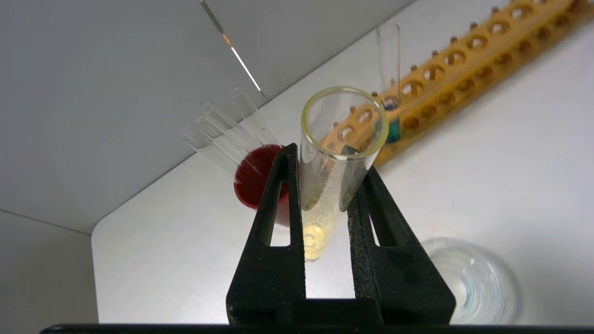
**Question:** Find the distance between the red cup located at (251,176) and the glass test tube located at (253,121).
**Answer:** about 17.1 centimeters

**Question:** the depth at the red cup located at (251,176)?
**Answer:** about 37.1 centimeters

